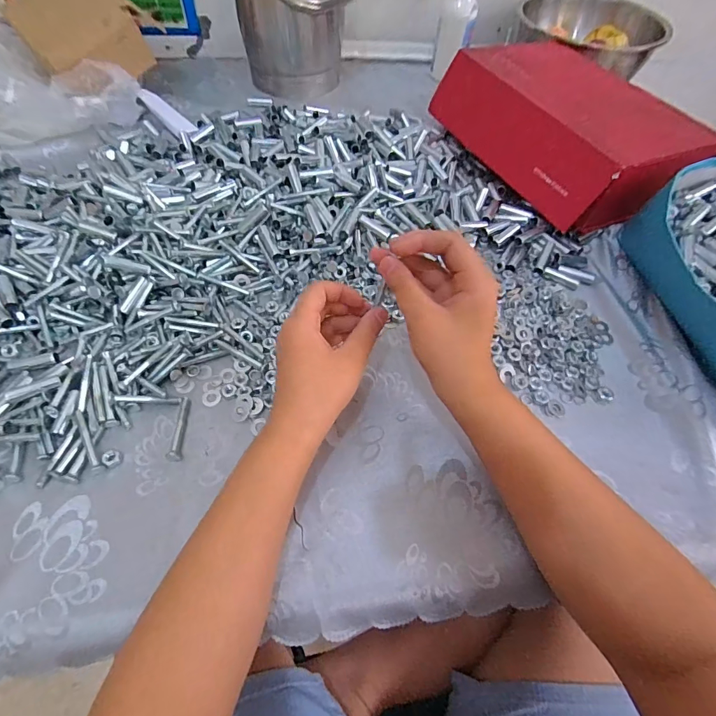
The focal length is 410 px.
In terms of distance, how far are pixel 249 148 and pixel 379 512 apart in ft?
1.557

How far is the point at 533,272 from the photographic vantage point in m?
0.463

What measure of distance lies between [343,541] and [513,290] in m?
0.308

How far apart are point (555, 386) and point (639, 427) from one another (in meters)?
0.075

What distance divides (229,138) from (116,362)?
363 mm

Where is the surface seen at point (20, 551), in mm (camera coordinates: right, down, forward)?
(-239, 138, 279)

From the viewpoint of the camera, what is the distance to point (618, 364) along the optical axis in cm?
39.8

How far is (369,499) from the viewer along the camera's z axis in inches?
12.27

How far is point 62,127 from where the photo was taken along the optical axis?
0.567 metres

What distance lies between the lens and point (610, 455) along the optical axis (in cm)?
34.6

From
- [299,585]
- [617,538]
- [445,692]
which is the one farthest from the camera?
[445,692]

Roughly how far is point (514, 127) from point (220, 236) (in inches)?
14.74

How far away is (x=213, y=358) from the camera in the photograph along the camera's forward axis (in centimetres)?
38.1

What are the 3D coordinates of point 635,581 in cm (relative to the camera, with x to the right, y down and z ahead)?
(16.4, 13.3, 23.7)

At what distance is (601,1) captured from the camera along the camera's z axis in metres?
0.701

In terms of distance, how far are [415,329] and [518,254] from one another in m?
0.258

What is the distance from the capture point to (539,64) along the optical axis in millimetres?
567

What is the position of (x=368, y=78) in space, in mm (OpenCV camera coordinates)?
(18, -486, 743)

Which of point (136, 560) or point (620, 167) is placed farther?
point (620, 167)

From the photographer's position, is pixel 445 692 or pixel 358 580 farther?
pixel 445 692

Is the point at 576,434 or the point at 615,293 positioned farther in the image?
the point at 615,293

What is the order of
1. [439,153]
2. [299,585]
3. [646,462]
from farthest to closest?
1. [439,153]
2. [646,462]
3. [299,585]

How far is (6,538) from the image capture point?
28.4 centimetres
